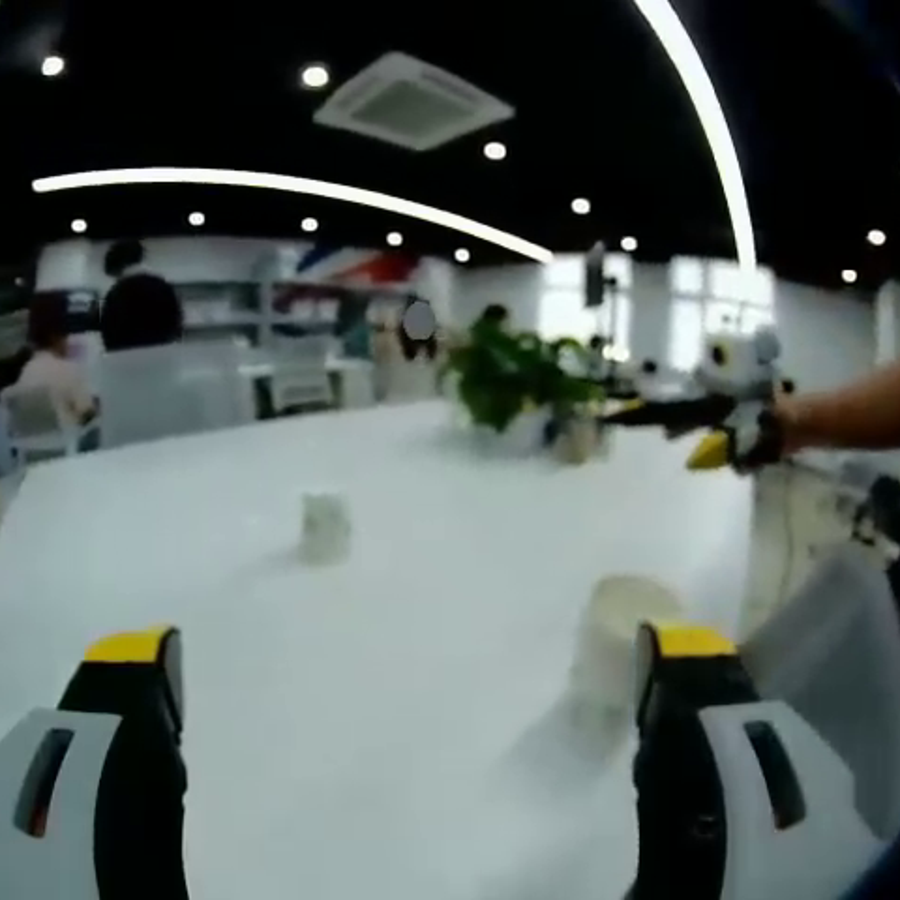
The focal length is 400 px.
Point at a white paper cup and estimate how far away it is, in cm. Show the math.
Location: (327, 510)
Edge pixels: (302, 527), (349, 527)
Size in pixels = 349 - 302 = 47 px
Real size ≈ 5.4 cm
Depth = focal length * real size / size in pixels = 400 * 5.4 / 47 = 46.0 cm
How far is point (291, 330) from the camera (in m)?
5.213
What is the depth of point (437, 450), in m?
0.895
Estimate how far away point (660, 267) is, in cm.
423.7
